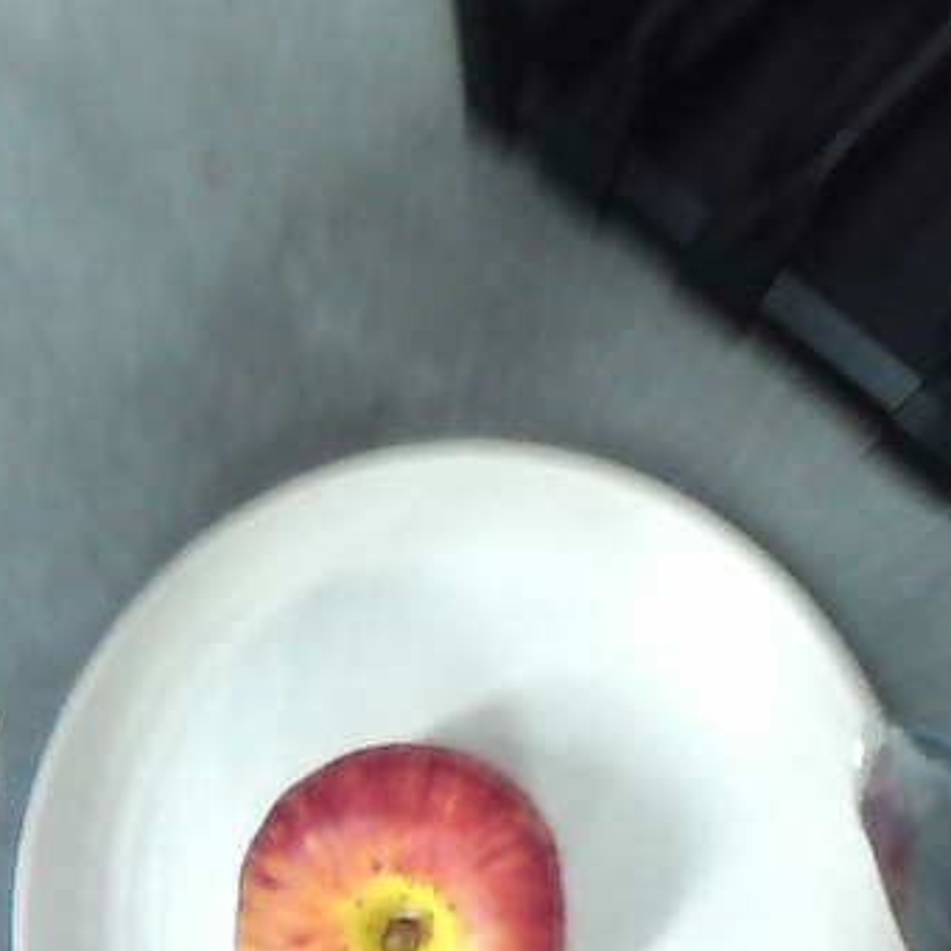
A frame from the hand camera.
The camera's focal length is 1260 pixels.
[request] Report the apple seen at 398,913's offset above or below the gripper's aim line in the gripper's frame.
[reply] Down: 8.4cm.
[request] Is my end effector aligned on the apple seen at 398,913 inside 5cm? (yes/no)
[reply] No.
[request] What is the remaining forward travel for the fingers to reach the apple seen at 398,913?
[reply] Around 7.6cm.
